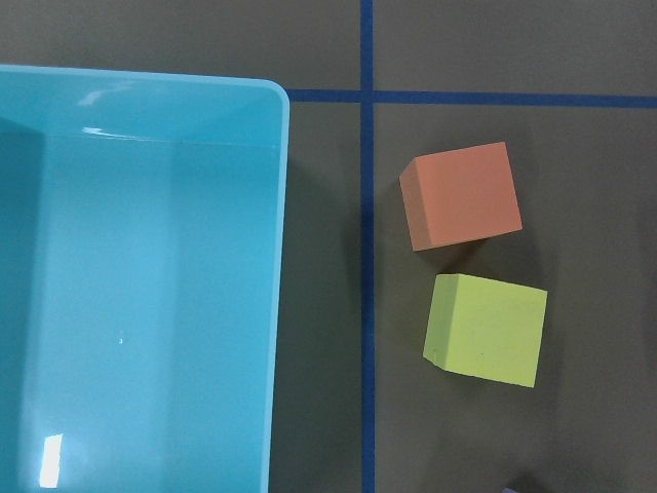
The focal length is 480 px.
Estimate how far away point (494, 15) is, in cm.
38.4
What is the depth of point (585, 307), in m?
0.373
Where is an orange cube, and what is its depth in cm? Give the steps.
Pixel: (459, 192)
Opposite edges: (404, 206), (513, 185)
Apparent size = √((513 - 404)² + (206 - 185)²) = 111 px
Real size ≈ 7.8 cm
Depth = focal length × real size / apparent size = 480 × 7.8 / 111 = 33.7 cm
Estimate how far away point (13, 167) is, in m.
0.357
